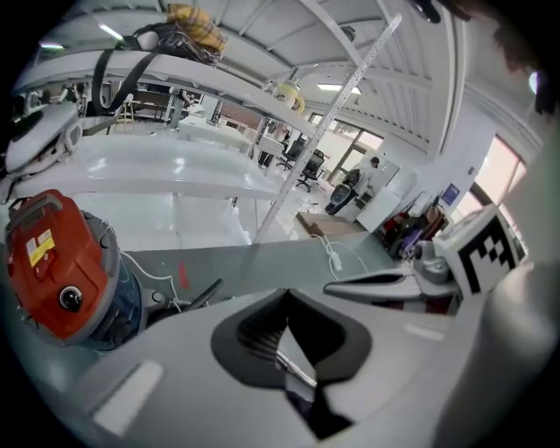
Point (292, 101) has a depth from the camera of fifty-one centimetres.
From the lens, point (304, 278) is about eighty-two centimetres away.
Checking point (334, 279) against point (389, 213), the farther from the camera turns out to be point (389, 213).
The range offset of point (362, 119) beyond point (395, 177) is seventy centimetres.
